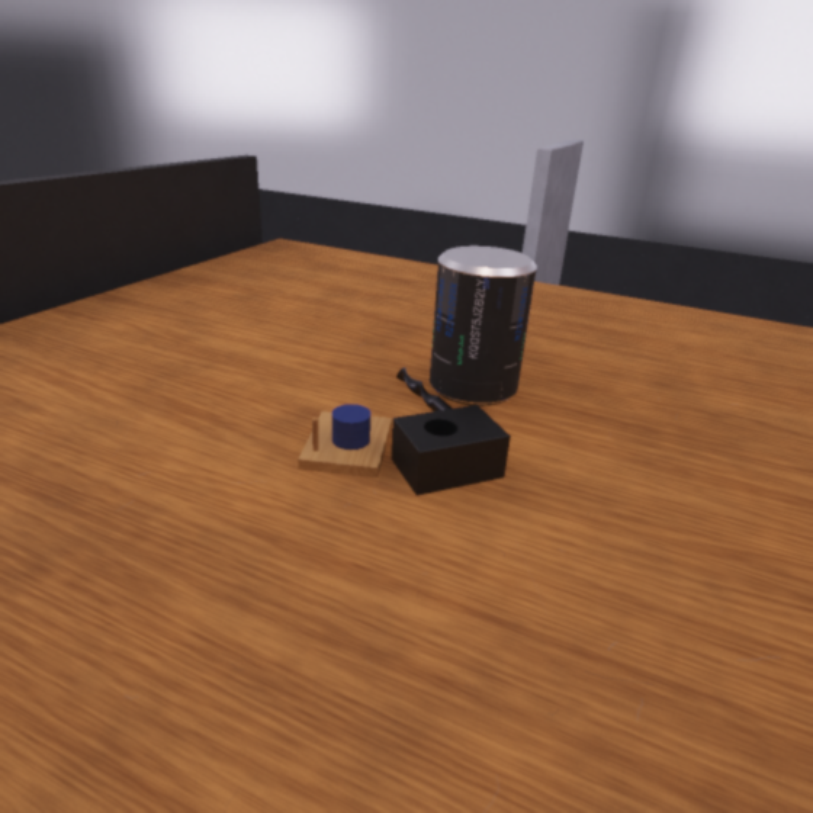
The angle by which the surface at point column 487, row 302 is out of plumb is 0 degrees.
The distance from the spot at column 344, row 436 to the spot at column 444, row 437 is 6.7 centimetres.
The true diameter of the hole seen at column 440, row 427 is 2.2 centimetres.
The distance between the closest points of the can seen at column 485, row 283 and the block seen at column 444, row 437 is 5.4 centimetres.
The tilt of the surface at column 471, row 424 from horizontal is 0 degrees.
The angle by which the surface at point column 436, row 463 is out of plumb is 0 degrees.
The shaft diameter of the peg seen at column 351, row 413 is 2.6 centimetres.
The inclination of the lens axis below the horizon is 28 degrees.
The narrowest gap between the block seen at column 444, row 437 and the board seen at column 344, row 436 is 0.5 centimetres.
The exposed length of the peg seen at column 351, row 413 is 2.1 centimetres.
